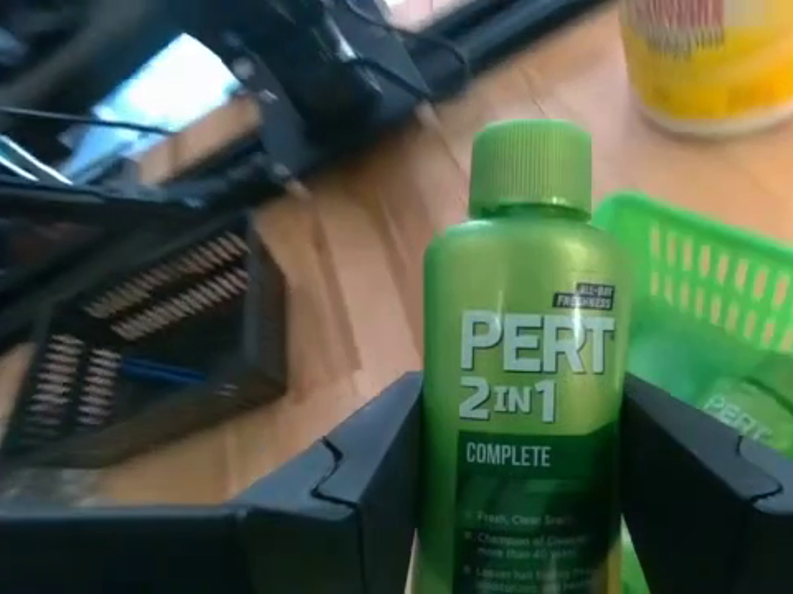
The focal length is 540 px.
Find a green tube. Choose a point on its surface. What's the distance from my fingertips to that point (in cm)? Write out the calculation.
Where the fingertips would meet: pixel (522, 390), depth ≈ 10.9 cm
Green tube: pixel (527, 269), depth ≈ 8.3 cm
Ahead = object depth − fingertip depth = 8.3 − 10.9 = -2.6 cm
Right of the fingertips ≈ -0.2 cm
Down from the fingertips ≈ -2.3 cm
Distance = √(ahead² + right² + down²) = √((-2.6)² + (-0.2)² + (-2.3)²) = 3.5 cm
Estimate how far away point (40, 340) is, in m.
0.309
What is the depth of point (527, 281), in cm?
8.3
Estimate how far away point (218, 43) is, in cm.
32.7
